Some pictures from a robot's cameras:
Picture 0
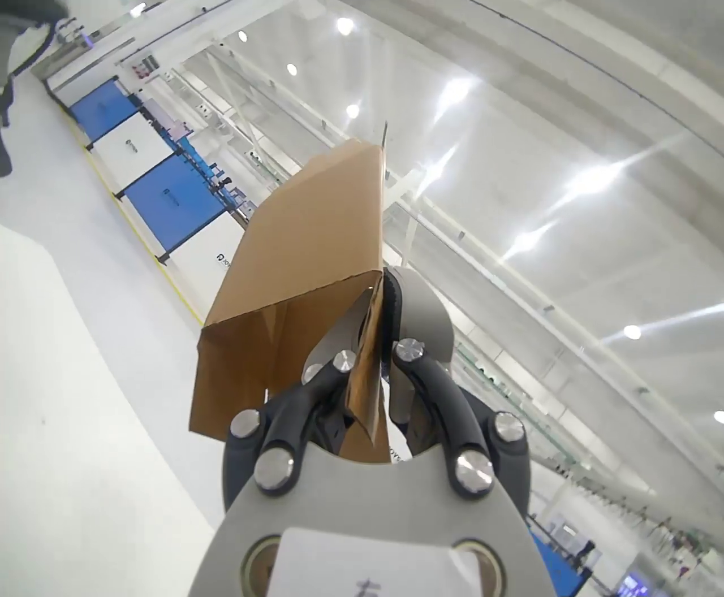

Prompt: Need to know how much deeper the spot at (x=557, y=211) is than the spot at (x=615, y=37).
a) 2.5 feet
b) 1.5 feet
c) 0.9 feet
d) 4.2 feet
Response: d)

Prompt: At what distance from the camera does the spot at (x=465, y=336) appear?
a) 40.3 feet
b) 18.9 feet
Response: b)

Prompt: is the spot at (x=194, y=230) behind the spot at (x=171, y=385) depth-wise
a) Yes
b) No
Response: a)

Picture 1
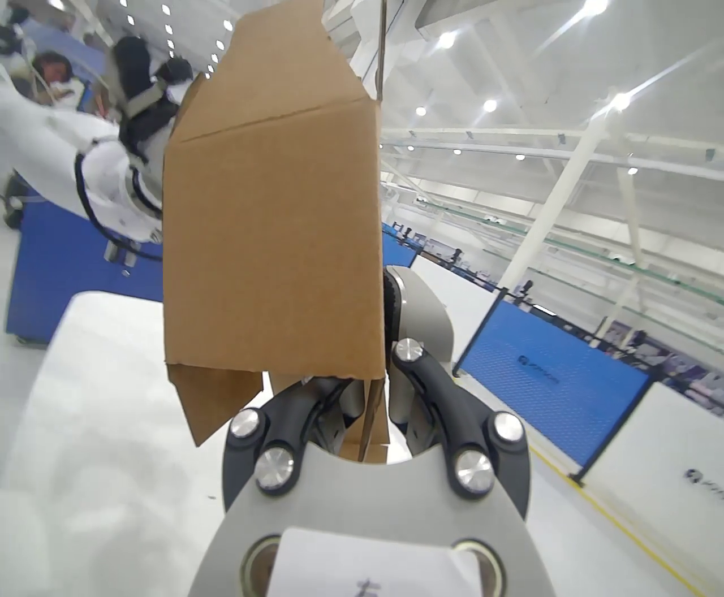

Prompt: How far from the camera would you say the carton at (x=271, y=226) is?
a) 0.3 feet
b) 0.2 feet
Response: a)

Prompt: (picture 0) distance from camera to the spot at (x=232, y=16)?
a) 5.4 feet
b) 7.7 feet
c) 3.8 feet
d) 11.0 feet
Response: d)

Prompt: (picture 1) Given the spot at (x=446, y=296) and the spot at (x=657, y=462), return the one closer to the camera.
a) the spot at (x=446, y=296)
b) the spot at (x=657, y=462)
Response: b)

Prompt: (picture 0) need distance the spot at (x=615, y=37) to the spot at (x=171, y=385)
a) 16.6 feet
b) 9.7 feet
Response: a)

